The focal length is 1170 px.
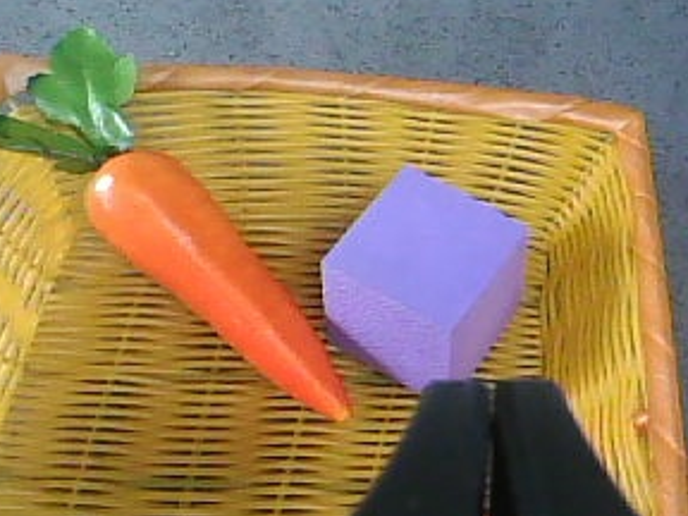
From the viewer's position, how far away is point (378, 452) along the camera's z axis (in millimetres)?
476

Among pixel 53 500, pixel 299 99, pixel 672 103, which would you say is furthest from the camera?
pixel 672 103

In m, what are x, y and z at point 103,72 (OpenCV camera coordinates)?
(-0.100, -0.078, 0.506)

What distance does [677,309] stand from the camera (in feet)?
1.714

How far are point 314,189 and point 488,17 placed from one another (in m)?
0.172

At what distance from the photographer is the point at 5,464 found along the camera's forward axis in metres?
0.471

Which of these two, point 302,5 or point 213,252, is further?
point 302,5

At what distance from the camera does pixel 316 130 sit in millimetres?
520

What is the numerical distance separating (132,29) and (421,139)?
19.1 centimetres

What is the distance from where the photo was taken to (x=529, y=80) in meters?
0.611

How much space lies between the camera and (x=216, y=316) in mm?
479

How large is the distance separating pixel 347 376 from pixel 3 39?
268 mm

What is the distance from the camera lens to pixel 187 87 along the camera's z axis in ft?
1.679

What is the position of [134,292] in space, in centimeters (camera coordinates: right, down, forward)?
(-8.7, 1.4, 51.6)

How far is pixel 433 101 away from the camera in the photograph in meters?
0.509

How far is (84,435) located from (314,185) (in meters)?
0.144

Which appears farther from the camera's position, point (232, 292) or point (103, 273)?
point (103, 273)

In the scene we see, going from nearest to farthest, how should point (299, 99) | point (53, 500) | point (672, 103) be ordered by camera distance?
point (53, 500) → point (299, 99) → point (672, 103)

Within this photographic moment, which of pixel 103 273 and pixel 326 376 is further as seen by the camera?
pixel 103 273

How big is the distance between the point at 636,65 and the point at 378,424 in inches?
10.25

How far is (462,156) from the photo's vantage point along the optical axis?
52.3cm

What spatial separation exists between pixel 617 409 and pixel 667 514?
0.168ft

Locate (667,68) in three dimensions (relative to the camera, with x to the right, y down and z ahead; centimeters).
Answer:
(17.5, -10.3, 61.8)
